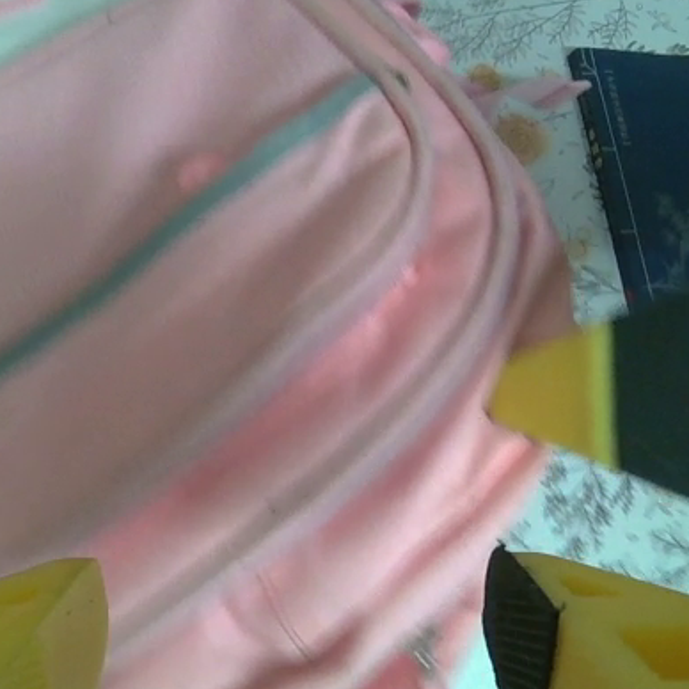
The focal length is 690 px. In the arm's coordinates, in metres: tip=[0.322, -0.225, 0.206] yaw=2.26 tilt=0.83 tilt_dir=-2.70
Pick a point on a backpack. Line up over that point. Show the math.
Backpack: at (158, 315)
Where the gripper would land: (215, 584)
Offset right in the image: about -0.017 m
Offset up in the image: about 0.069 m
Image right, in the arm's axes = (cos(yaw), sin(yaw)) = (cos(2.26), sin(2.26)) = (-0.636, 0.772)
Image up, in the arm's axes = (-sin(yaw), cos(yaw)) = (-0.772, -0.636)
Move = offset right * image right + offset up * image up = -0.017 * (-0.636, 0.772) + 0.069 * (-0.772, -0.636) = (-0.042, -0.057) m
Goal = tip + move = (0.322, -0.225) + (-0.042, -0.057) = (0.280, -0.282) m
Length of the move = sqrt((-0.042)^2 + (-0.057)^2) = 0.071 m
Already lined up (within 0.02 m)? 0.071 >= 0.02, so no
